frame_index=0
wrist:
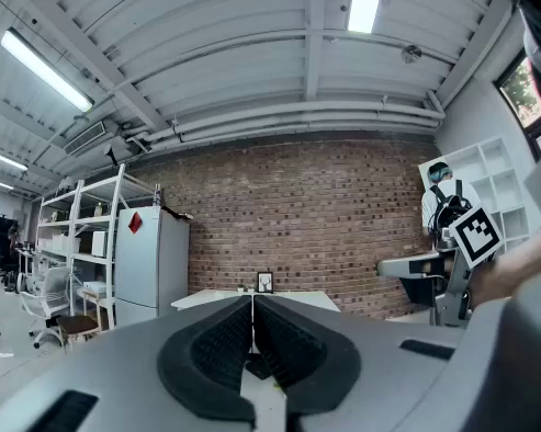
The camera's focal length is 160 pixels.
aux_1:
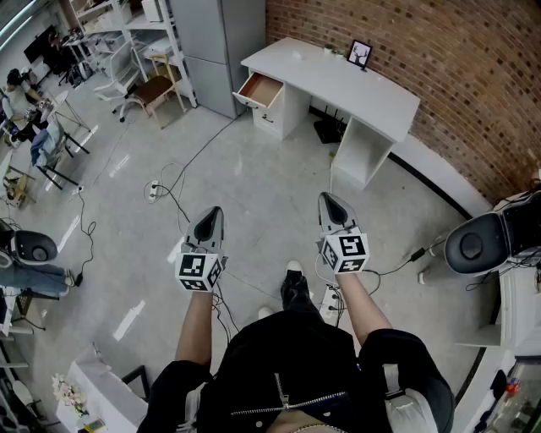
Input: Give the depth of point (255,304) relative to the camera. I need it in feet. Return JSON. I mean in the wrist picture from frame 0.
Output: {"result_ft": 0.3}
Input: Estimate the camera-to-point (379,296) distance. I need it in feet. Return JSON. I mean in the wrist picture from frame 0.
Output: {"result_ft": 4.9}
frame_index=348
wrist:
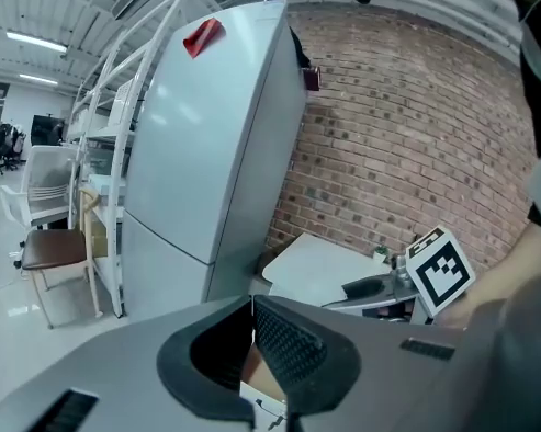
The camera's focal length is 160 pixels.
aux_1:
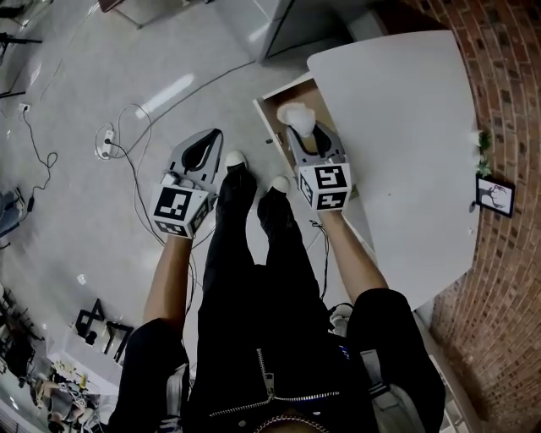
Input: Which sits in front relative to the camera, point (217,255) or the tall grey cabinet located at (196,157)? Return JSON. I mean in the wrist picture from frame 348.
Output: {"result": "tall grey cabinet located at (196,157)"}
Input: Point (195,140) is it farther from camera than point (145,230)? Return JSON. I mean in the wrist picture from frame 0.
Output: {"result": true}
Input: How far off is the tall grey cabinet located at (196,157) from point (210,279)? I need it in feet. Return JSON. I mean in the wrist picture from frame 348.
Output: {"result_ft": 1.2}
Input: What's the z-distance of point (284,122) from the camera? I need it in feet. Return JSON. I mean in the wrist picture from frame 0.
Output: {"result_ft": 5.6}
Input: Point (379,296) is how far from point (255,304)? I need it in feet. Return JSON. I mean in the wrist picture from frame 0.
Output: {"result_ft": 6.5}
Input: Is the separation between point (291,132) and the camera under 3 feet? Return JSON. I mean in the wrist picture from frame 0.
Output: {"result": false}
